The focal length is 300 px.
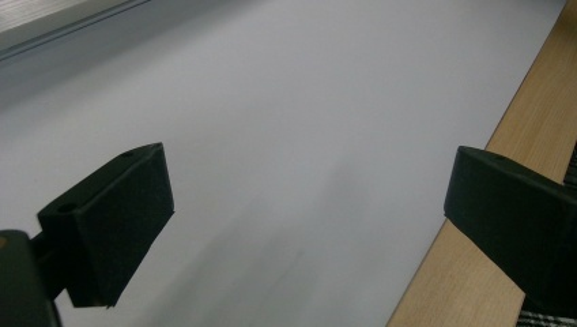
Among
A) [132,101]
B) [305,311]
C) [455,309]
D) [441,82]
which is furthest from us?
[441,82]

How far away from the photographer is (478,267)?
15.5 centimetres

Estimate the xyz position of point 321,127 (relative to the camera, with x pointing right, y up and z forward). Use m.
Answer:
(0.020, 0.021, 0.174)

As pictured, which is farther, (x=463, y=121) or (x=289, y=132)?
(x=463, y=121)

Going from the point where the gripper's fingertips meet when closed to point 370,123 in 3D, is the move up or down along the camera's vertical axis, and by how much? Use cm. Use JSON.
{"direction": "up", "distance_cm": 2.7}

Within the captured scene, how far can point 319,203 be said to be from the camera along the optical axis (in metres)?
0.15

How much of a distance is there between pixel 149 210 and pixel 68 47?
0.575 feet

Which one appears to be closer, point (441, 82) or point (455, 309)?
point (455, 309)

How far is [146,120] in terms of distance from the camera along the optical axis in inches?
6.45

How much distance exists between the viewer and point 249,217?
140 mm

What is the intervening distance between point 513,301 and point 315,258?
0.11 m

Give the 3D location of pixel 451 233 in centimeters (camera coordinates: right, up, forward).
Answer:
(9.0, -3.9, 16.4)

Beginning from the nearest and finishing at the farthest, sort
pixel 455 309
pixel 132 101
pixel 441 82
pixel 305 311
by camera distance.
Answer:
pixel 305 311
pixel 455 309
pixel 132 101
pixel 441 82

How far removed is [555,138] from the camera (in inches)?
8.07

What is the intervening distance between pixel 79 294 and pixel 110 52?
178 millimetres

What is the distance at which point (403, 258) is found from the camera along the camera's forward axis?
0.14m

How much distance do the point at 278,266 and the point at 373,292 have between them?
43 mm

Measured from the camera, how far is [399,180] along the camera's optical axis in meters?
0.16

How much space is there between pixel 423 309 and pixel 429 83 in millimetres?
146

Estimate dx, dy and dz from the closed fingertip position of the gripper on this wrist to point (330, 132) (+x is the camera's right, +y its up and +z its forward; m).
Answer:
(0.014, 0.020, 0.061)

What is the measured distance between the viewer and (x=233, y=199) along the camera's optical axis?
0.14 m

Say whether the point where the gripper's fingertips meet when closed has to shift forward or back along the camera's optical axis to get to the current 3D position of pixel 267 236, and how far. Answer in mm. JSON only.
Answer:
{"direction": "forward", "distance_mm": 24}

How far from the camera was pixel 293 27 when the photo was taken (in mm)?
225

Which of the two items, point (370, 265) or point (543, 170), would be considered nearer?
point (370, 265)

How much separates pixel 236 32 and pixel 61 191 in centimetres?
15.0

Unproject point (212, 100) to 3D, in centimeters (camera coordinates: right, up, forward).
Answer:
(-4.5, 3.8, 17.7)

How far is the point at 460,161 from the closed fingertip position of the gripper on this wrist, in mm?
48
